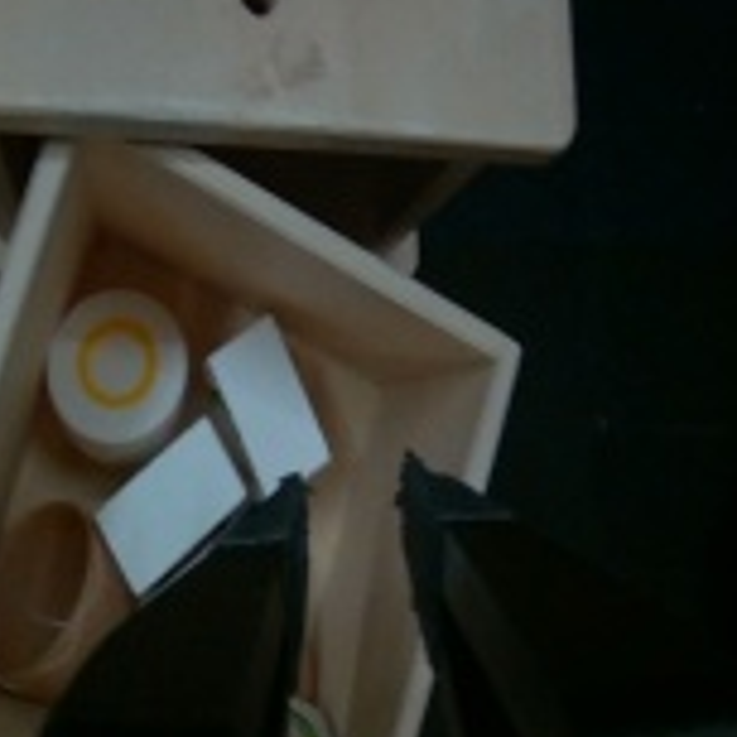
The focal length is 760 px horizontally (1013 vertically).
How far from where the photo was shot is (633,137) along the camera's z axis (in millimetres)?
319

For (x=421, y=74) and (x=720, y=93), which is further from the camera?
(x=720, y=93)

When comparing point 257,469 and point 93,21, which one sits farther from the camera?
point 257,469

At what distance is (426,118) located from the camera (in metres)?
0.175

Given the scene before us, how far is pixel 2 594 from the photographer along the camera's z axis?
20.7 centimetres

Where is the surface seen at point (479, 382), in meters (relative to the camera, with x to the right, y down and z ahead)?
(0.027, 0.003, 0.190)

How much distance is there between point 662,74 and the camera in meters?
0.328

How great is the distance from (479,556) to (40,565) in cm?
15.1

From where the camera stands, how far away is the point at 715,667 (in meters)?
0.078

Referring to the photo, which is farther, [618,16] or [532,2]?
[618,16]

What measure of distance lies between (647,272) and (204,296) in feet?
0.590

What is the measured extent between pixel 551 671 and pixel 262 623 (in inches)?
1.33

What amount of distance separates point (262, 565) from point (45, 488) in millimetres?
150

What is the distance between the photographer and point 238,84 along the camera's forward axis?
16.2cm

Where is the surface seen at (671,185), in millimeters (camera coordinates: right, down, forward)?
(125, -56, 322)

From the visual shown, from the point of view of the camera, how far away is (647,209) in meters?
0.316

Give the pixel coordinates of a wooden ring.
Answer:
(45, 590)

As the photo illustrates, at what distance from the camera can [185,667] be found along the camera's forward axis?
81 mm
